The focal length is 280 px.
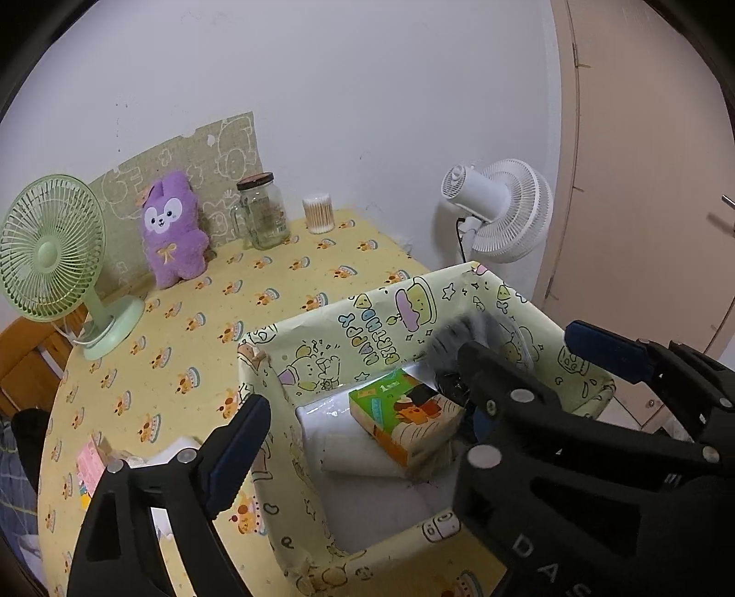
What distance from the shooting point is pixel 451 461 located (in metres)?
0.183

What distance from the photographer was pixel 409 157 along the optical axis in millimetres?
634

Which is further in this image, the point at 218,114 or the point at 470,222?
the point at 470,222

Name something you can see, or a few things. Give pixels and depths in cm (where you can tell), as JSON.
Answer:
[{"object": "purple plush toy", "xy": [172, 229], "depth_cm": 40.7}, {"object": "cartoon-print box", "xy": [367, 331], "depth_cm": 20.7}, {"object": "white floor fan", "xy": [505, 211], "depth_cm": 59.4}, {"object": "cotton swab tub", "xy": [319, 211], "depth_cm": 50.9}, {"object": "glass jar", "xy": [261, 211]}, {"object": "green desk fan", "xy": [50, 256]}]

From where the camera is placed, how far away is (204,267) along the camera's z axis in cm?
47.3

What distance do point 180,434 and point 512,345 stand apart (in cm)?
31.6

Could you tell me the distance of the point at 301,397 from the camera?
8.62 inches

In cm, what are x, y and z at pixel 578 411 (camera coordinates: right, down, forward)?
(11.6, 5.1, 12.1)

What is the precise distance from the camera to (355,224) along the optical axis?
1.799 ft

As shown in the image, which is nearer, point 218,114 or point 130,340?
point 130,340

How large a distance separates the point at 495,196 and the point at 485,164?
25.4 cm

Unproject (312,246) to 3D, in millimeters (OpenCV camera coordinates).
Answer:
(-106, -135, 493)

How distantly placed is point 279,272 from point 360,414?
30.9 cm

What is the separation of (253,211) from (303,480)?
46.2 centimetres

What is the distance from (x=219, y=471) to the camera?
0.216ft

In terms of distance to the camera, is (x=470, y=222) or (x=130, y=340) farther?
(x=470, y=222)

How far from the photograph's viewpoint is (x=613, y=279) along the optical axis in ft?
2.491

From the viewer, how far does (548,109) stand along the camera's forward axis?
0.667 meters
